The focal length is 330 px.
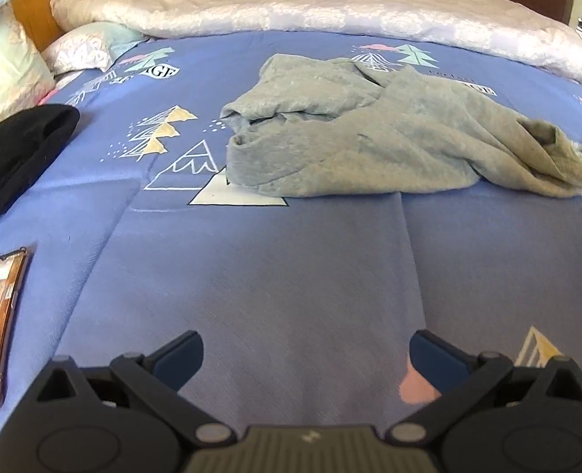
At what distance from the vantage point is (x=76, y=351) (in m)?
0.188

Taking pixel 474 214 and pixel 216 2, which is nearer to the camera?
pixel 474 214

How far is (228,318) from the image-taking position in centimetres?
20.8

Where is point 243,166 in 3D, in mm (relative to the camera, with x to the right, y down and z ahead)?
(-41, -60, 281)

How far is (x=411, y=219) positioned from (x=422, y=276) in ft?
0.193

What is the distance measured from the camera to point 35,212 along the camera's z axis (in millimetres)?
302

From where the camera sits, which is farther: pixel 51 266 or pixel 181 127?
pixel 181 127

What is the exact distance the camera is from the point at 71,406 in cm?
5.7

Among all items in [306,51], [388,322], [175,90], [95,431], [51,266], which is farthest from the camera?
[306,51]

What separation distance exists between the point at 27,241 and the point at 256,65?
0.462 metres

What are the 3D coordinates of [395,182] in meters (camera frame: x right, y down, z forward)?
(0.092, -0.049, 0.279)

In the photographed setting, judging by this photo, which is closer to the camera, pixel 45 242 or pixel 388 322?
pixel 388 322

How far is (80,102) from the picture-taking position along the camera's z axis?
20.10 inches

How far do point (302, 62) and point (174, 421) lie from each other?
429 millimetres

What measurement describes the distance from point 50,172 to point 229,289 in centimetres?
34.0

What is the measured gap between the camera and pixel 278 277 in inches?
9.08

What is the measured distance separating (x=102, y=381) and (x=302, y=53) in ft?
2.121

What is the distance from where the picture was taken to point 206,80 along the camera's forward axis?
1.655 feet

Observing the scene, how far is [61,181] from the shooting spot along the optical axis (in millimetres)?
339

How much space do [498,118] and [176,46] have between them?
2.425 feet

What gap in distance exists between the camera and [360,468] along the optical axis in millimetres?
46

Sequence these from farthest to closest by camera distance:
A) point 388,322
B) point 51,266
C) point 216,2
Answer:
point 216,2, point 51,266, point 388,322

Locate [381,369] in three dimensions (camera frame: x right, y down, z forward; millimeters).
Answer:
(53, 78, 177)
